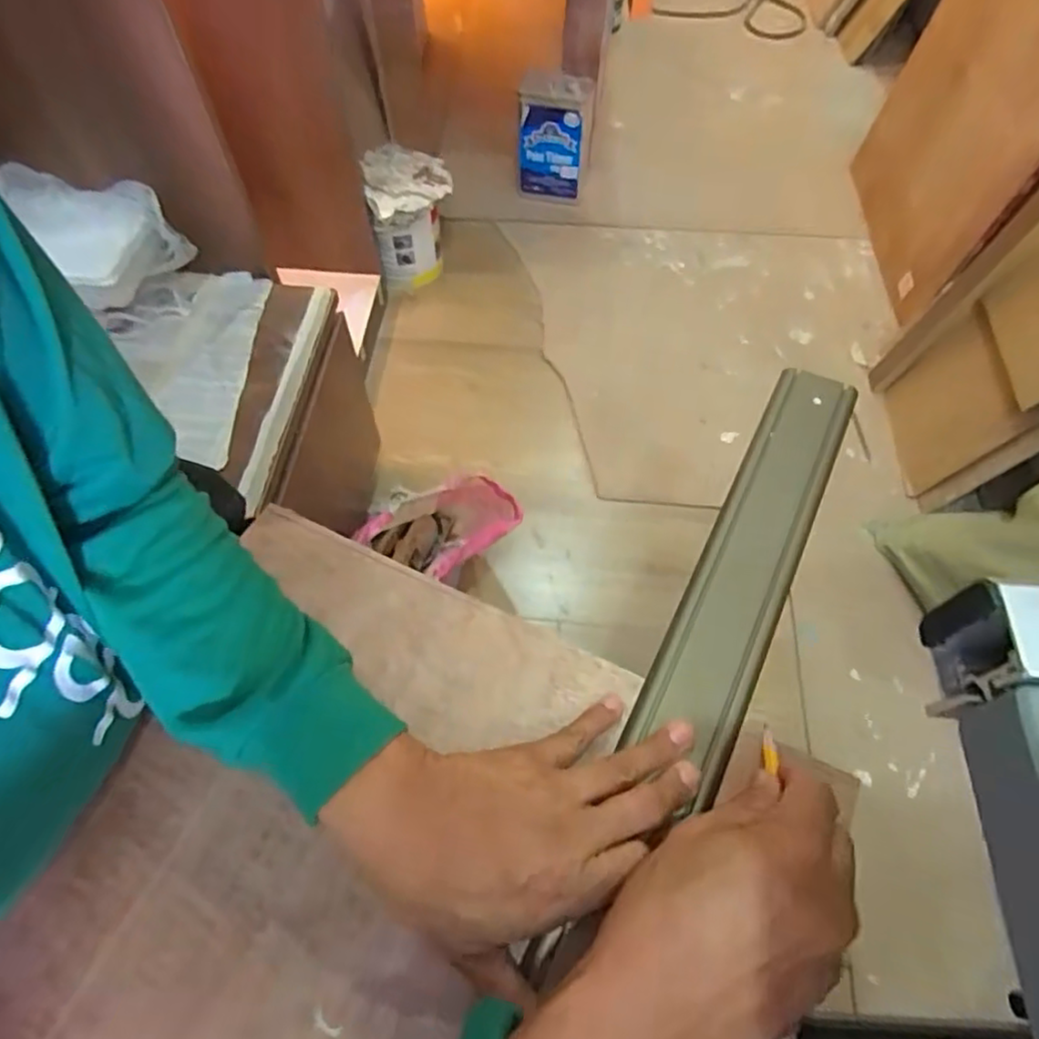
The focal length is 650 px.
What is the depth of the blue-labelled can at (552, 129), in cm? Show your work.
Edge pixels: (560, 72), (545, 199)
Physical size: about 29.9 cm
Size in pixels = sqrt((560 - 545)^2 + (199 - 72)^2) = 128 px
Depth = focal length * physical size / size in pixels = 650 * 29.9 / 128 = 151.8 cm
